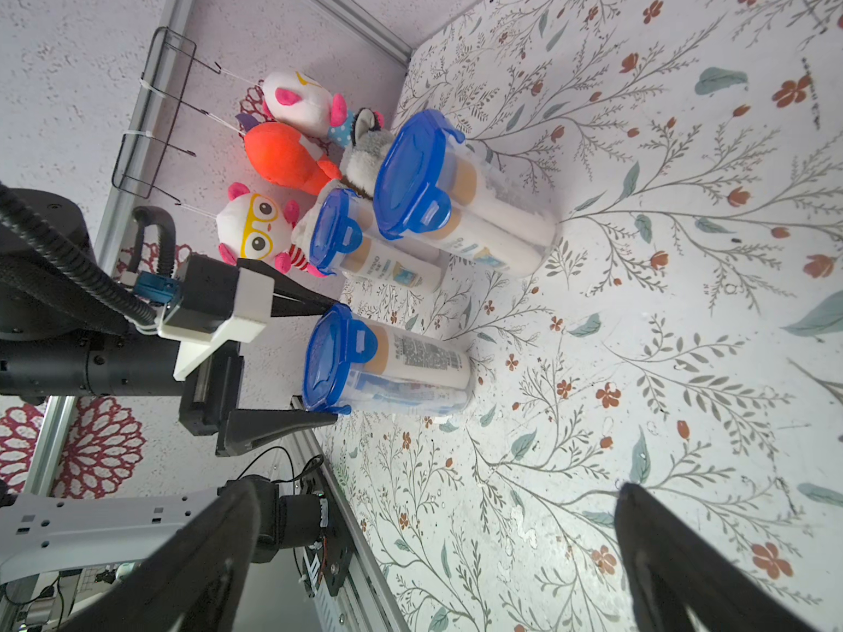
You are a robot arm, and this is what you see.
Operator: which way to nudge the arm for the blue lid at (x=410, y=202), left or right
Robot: left
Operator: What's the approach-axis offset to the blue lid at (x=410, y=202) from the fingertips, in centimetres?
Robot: 18.5 centimetres
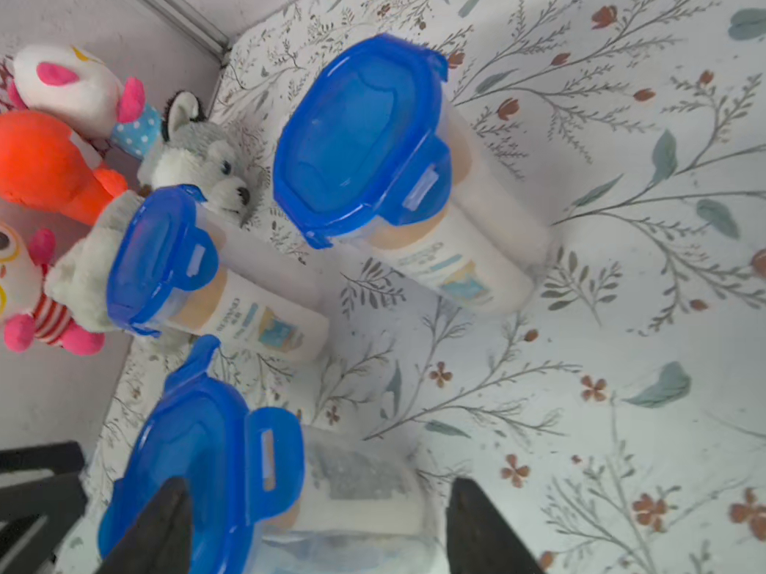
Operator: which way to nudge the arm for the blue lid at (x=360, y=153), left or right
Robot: right
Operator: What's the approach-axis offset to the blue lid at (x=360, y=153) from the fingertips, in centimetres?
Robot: 12.3 centimetres
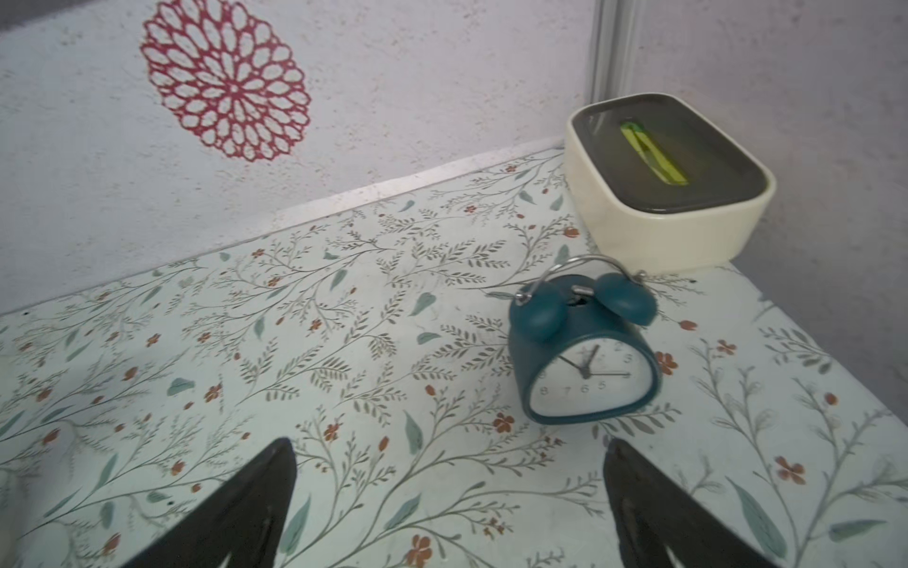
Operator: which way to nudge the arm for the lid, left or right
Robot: right
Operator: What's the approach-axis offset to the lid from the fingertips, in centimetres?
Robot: 23.0 centimetres
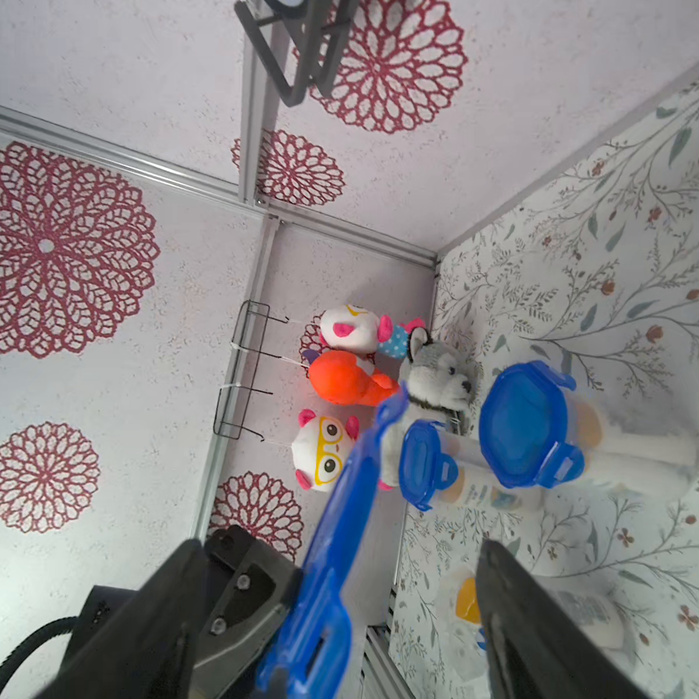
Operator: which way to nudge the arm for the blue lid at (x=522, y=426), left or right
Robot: right
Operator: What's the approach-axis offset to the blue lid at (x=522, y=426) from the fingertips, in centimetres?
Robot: 17.1 centimetres
